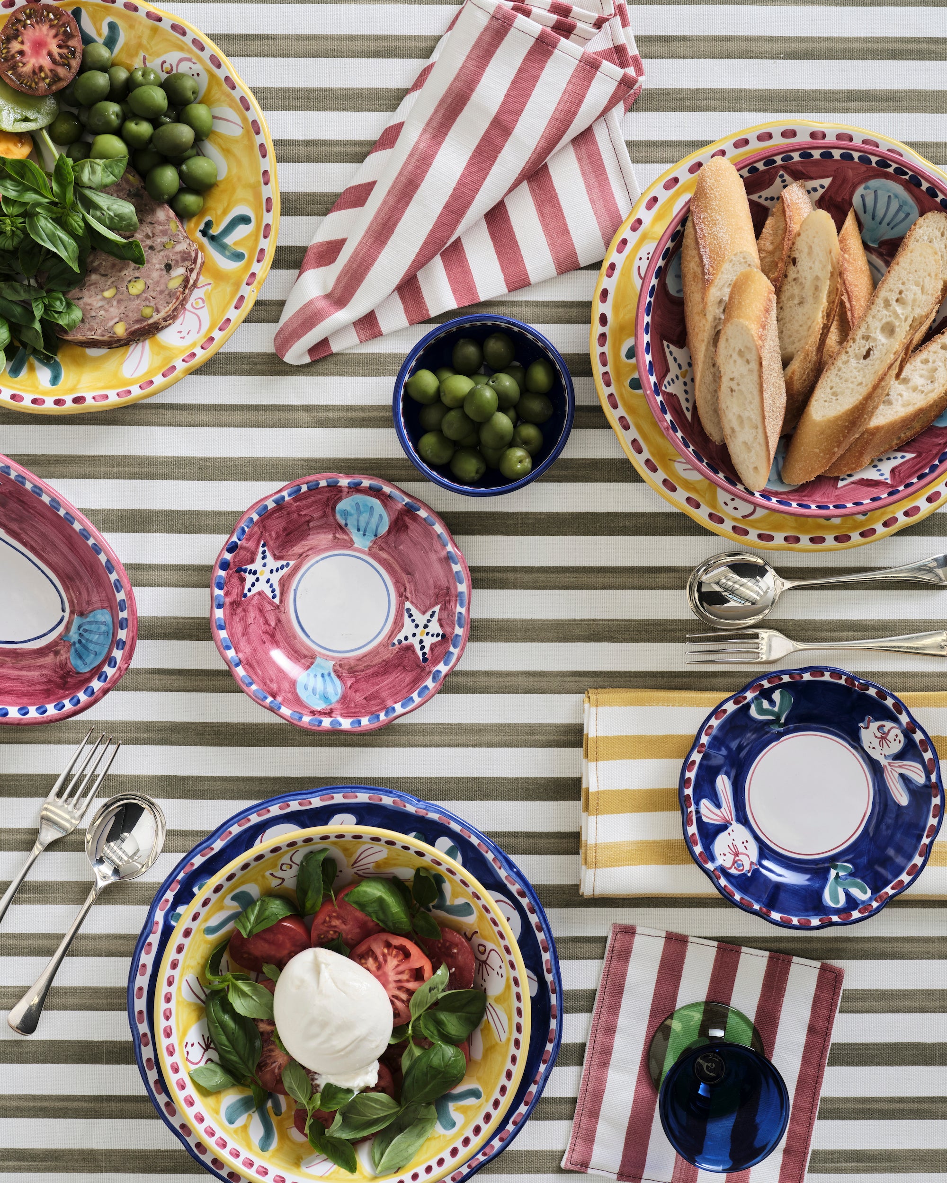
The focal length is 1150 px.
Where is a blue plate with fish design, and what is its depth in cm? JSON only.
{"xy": [811, 796], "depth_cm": 78.2}
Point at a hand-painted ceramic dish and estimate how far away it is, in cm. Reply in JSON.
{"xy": [341, 604], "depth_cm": 78.4}
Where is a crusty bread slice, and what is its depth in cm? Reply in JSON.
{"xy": [714, 275], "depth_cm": 66.4}
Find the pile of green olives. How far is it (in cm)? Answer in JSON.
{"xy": [140, 127], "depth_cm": 72.9}
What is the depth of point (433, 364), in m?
0.757
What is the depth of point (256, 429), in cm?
78.6
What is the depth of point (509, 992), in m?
0.742
